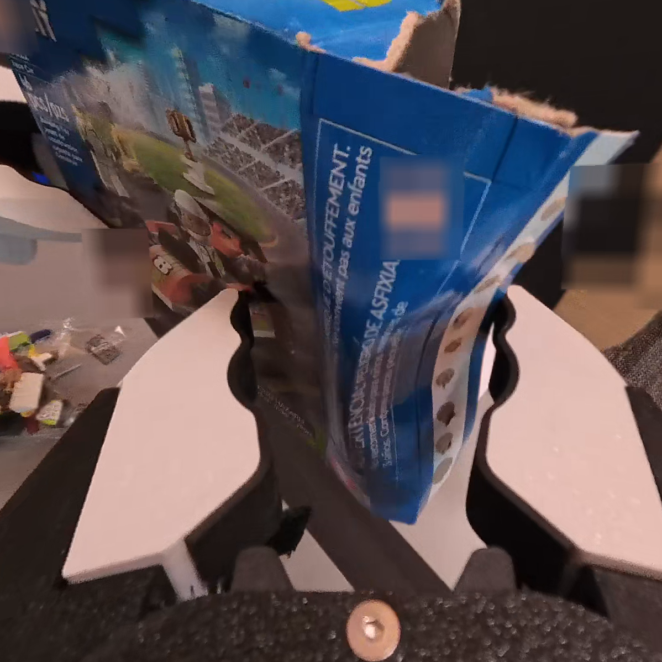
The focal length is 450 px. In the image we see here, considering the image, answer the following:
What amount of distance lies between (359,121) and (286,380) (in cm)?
9.5

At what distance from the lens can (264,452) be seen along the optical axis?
77 mm

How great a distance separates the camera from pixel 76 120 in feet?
0.50

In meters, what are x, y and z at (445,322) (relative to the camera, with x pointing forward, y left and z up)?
(0.093, -0.025, 0.002)

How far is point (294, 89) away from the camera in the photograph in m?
0.07

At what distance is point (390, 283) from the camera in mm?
87

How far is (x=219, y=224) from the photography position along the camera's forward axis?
0.12 metres

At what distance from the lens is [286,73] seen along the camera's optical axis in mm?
73

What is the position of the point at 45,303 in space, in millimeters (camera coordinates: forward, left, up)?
(481, 284, 30)

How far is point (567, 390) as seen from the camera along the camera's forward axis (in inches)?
3.31

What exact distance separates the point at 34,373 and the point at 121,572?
418 mm

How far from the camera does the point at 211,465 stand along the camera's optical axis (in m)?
0.08

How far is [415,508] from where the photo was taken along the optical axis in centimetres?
14.8

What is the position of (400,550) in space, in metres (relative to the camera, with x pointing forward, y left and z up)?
(0.322, -0.052, -0.157)
